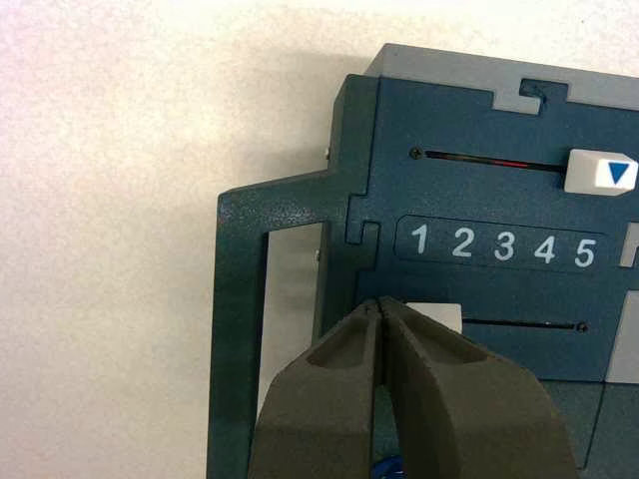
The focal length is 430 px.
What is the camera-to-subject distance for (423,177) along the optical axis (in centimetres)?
13.9

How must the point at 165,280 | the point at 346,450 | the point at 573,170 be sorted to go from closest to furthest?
the point at 346,450 < the point at 573,170 < the point at 165,280

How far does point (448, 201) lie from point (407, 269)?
2.7 centimetres

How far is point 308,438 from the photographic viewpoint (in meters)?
0.070

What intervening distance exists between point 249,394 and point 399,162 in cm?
9.5

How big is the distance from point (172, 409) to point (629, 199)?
243mm

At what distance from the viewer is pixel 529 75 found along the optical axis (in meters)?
0.134

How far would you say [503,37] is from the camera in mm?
214

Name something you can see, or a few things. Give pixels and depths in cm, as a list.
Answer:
- blue triangle (618, 173): 12.5 cm

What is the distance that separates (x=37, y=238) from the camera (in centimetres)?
22.8

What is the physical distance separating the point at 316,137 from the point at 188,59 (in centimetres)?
7.1

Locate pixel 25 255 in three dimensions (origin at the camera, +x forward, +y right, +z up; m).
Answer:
(0.229, -0.149, -0.008)

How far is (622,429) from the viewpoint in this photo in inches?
6.28

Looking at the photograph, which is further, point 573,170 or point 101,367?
point 101,367

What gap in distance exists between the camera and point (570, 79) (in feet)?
0.442

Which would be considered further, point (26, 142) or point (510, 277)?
point (26, 142)

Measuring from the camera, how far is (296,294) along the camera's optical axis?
23.8 centimetres

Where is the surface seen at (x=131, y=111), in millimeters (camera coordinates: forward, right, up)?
(217, -91, 62)
